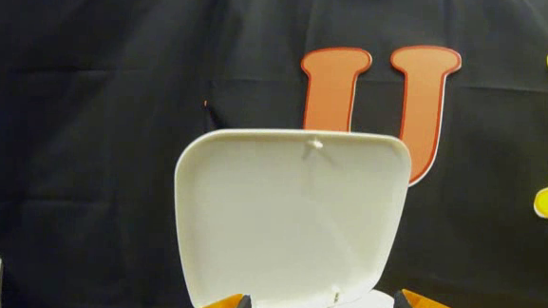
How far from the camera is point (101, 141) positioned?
2.111ft

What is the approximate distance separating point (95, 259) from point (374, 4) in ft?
3.081

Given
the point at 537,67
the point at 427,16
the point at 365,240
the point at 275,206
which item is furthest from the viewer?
the point at 427,16

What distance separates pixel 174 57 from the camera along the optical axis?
0.671 m

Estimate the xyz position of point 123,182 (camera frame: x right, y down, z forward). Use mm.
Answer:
(-367, 69, 671)

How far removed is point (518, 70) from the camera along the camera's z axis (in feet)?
1.081

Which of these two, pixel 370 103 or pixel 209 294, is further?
pixel 370 103

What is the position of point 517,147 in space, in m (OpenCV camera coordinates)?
(0.351, -0.018, 0.340)

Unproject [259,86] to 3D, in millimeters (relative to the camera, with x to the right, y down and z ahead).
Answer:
(-34, -161, 633)

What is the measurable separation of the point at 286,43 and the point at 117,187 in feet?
1.769

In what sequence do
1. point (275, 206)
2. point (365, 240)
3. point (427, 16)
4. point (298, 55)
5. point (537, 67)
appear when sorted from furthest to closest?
point (298, 55) > point (427, 16) > point (537, 67) > point (365, 240) > point (275, 206)

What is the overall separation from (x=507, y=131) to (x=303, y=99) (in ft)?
1.240

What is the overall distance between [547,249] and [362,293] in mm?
338

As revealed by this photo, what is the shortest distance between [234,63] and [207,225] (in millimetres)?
564

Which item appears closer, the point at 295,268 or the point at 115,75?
the point at 295,268

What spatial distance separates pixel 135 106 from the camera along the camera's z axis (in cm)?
65.7

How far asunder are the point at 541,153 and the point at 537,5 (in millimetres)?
279

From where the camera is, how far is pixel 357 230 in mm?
224

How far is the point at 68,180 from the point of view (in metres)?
0.630

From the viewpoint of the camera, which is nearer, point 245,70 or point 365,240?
point 365,240

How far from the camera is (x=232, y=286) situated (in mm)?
202

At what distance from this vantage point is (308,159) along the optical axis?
0.624ft

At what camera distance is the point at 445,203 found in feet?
1.378
